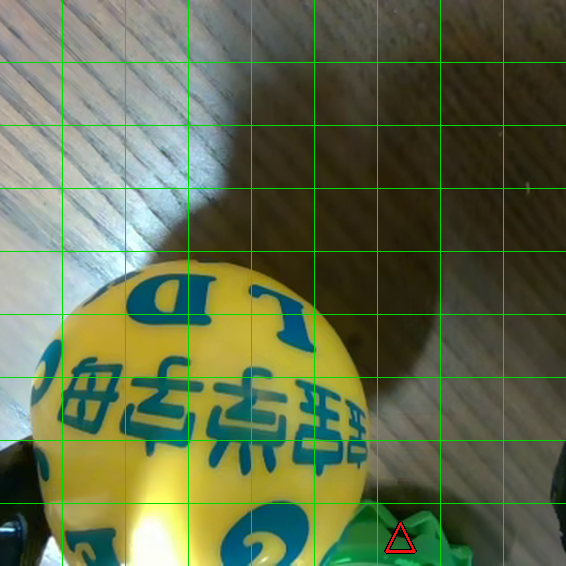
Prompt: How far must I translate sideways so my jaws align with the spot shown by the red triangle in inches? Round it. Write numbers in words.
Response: Right: one inch

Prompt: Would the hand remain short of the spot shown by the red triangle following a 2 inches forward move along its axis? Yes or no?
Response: No

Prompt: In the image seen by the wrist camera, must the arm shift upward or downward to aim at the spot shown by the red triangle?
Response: Down

